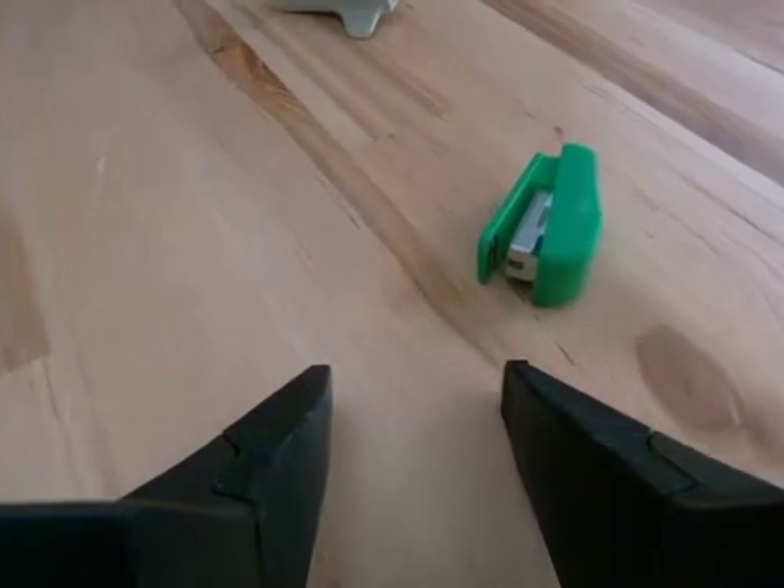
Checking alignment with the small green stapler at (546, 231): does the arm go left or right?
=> Right.
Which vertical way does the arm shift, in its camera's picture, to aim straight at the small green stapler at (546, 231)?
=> Up.
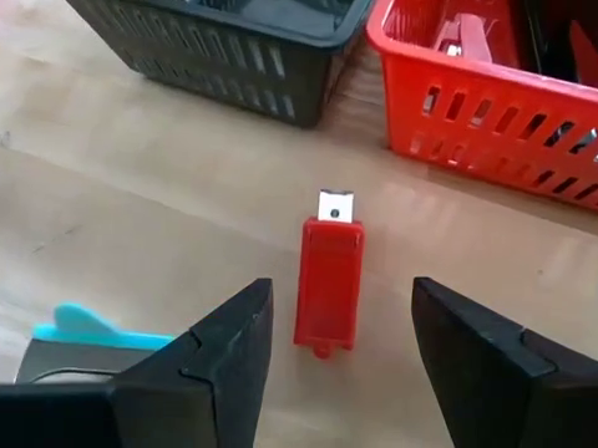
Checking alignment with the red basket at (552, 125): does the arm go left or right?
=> Right.
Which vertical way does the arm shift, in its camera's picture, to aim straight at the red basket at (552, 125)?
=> Up.
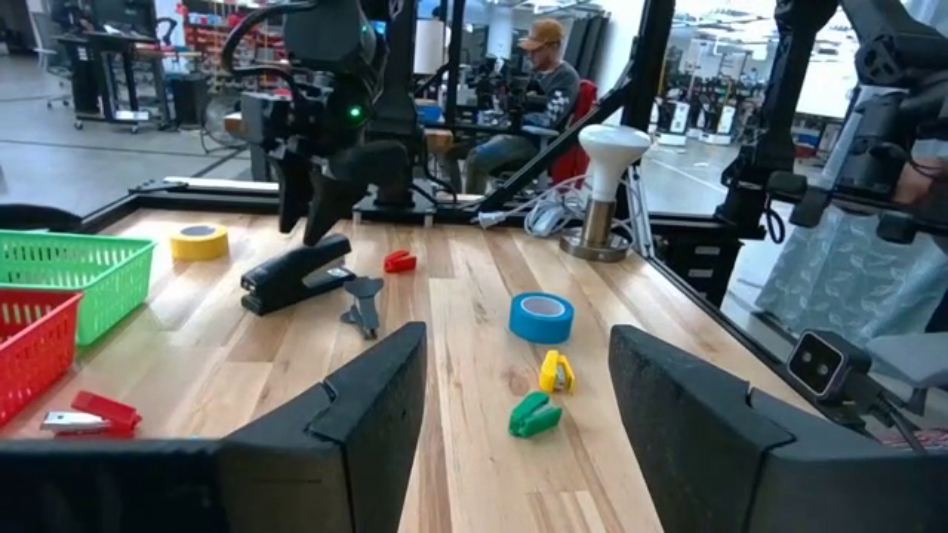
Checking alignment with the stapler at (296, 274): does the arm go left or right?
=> Left.
